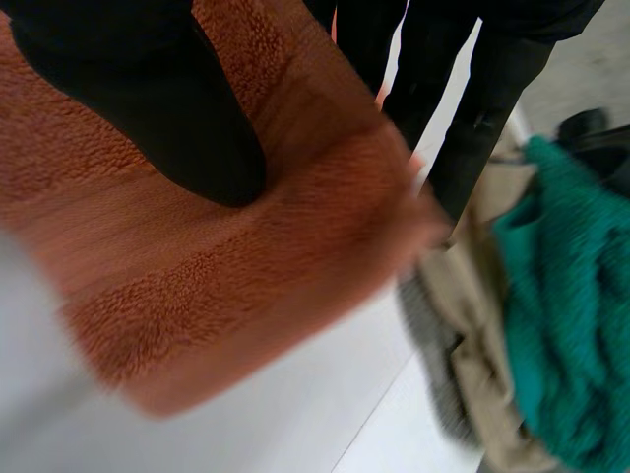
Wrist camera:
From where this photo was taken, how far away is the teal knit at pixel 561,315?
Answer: around 7.6 inches
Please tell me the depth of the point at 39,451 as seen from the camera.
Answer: around 5.0 inches
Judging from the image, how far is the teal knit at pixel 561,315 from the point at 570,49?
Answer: around 19.4 inches
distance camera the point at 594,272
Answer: around 7.1 inches
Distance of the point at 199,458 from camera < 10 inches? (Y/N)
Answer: Y
